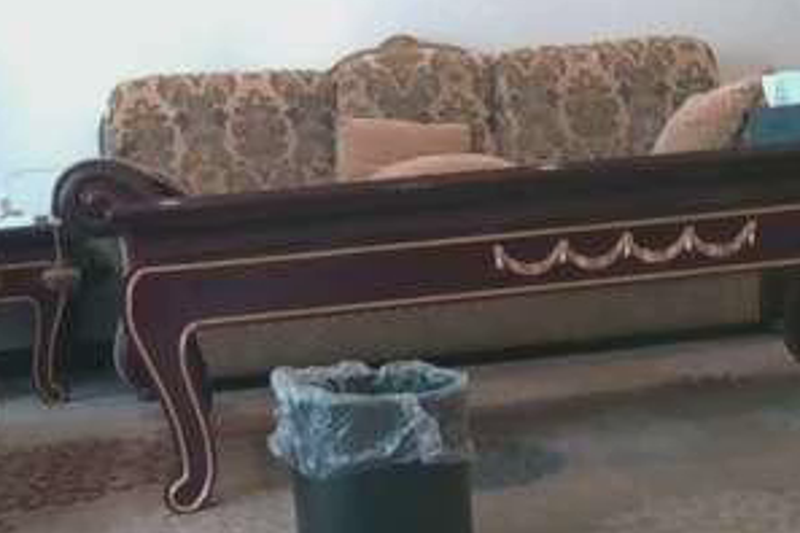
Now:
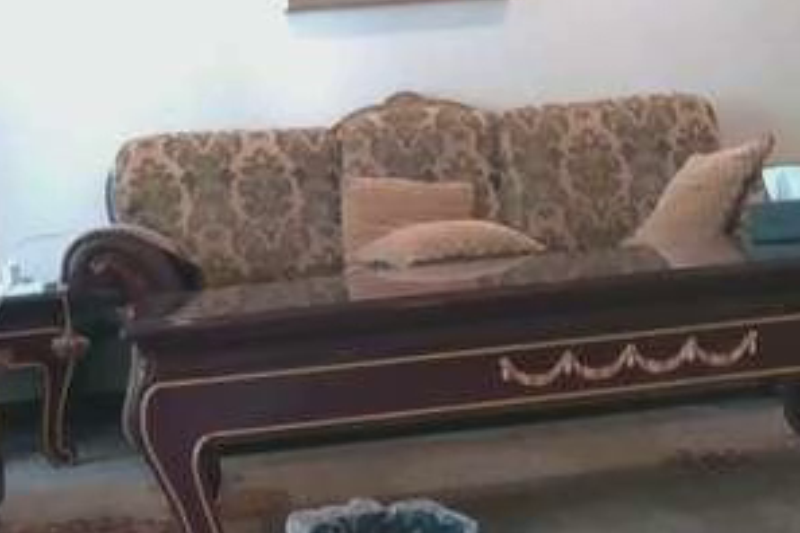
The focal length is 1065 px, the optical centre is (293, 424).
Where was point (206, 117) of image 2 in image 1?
[199, 61]
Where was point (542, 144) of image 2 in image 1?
[539, 85]
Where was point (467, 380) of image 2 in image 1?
[460, 270]
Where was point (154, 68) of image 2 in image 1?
[148, 11]
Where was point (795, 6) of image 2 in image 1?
out of view
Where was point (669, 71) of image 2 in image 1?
[667, 16]
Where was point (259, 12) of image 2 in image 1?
out of view
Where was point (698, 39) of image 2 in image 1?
out of view
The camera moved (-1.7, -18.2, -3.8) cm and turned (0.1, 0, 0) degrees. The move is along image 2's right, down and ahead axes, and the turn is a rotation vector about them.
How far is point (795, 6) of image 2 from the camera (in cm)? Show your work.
In image 1: out of view, so can't triangulate
Estimated depth ≈ 383.6 cm
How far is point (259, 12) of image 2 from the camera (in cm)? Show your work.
In image 1: out of view, so can't triangulate
Estimated depth ≈ 369.4 cm
